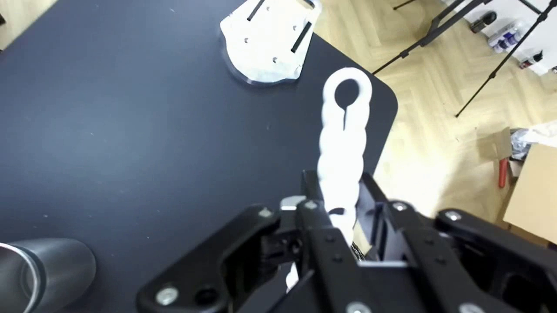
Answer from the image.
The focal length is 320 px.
Input: How far is it from the brush seen at [341, 160] over to the point at [523, 131] in m? Just the number.
Output: 2.295
Input: Please compute the straight-line distance between the point at [84, 187] and the point at [168, 132]. [m] Just the number.
Output: 0.162
Input: What depth does the camera see the brush seen at [341, 160] at in m? Just the number.
Output: 0.163
Input: which one is more distant the point at [481, 115] or the point at [273, 135]
Output: point at [481, 115]
